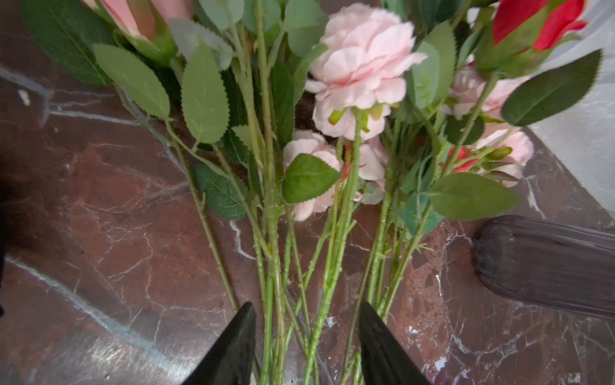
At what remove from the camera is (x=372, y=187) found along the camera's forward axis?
196mm

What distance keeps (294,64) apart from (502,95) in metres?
0.16

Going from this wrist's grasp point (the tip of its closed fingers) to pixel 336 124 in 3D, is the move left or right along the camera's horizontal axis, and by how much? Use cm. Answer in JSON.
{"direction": "right", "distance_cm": 2.3}

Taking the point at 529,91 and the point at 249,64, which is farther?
the point at 529,91

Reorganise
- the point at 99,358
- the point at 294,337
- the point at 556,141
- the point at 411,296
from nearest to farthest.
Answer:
the point at 99,358 < the point at 294,337 < the point at 411,296 < the point at 556,141

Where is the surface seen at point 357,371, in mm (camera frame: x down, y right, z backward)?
(150, 46, -193)

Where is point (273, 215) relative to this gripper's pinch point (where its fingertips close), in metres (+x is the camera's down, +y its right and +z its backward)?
(-0.037, -0.019, -0.037)

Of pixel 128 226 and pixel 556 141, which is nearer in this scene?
pixel 128 226

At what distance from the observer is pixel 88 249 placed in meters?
0.15

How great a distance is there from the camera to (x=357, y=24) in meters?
0.12

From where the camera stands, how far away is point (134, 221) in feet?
0.52

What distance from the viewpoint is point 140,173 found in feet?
0.52

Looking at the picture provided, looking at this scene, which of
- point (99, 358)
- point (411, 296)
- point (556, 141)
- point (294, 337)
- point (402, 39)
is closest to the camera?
point (402, 39)

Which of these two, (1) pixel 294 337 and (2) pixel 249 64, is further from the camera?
(1) pixel 294 337

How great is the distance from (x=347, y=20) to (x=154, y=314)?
0.23 metres

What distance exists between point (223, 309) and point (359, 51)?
7.80 inches

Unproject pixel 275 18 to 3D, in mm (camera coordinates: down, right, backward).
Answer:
(-93, -18, -123)

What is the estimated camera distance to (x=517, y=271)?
0.25 metres

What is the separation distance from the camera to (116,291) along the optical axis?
153 millimetres

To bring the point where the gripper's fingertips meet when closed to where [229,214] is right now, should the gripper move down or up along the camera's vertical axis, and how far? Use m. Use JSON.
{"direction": "up", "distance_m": 0.035}

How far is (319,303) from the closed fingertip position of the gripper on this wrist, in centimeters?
12.7

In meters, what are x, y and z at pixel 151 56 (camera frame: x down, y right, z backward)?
(-0.073, -0.089, -0.124)

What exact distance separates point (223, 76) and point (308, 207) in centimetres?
9.7

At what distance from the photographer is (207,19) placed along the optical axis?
114 mm

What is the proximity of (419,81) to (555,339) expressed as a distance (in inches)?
20.42

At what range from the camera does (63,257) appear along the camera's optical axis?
143 millimetres

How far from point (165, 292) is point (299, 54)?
0.19m
